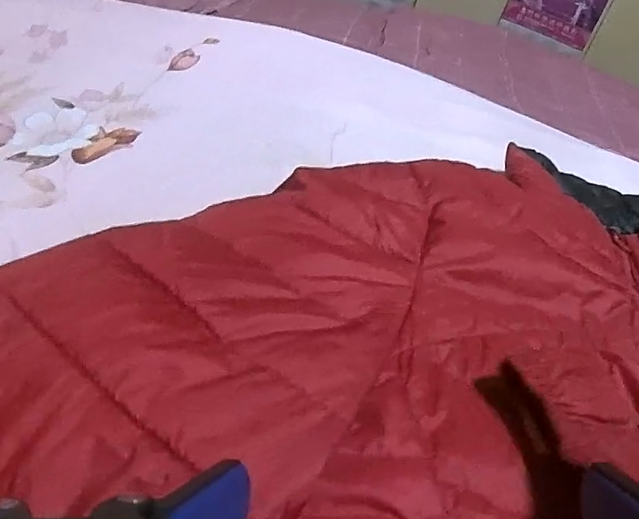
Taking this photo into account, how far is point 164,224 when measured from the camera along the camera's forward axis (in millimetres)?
269

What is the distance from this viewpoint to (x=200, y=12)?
4.431 ft

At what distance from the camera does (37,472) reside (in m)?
0.160

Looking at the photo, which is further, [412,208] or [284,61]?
[284,61]

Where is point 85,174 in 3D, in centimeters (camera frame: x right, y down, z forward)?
(-12.8, -4.8, 29.8)

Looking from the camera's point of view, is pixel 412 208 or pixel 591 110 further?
pixel 591 110

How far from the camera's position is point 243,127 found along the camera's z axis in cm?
37.0

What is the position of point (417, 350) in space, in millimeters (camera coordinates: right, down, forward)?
(43, 40, 250)

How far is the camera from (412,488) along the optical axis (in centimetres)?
18.9

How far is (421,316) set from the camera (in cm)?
26.7

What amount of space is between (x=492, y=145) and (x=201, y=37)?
25.5 cm

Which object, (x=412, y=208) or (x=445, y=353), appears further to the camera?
(x=412, y=208)

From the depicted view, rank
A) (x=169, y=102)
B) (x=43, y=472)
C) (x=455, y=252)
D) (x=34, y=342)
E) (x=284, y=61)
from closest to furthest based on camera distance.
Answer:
(x=43, y=472), (x=34, y=342), (x=455, y=252), (x=169, y=102), (x=284, y=61)

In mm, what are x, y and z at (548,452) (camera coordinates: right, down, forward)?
(90, 77, 211)

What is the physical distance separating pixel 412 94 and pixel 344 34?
1.059 m

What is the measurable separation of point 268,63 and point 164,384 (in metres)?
0.325

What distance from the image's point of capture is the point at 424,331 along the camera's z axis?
26.1 cm

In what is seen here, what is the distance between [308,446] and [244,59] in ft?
1.126

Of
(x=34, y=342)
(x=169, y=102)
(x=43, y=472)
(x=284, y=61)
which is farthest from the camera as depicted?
(x=284, y=61)

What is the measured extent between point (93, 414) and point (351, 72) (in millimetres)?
377

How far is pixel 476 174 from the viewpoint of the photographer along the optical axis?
1.221ft

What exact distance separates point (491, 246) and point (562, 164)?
21.1cm

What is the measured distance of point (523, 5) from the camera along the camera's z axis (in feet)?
6.728
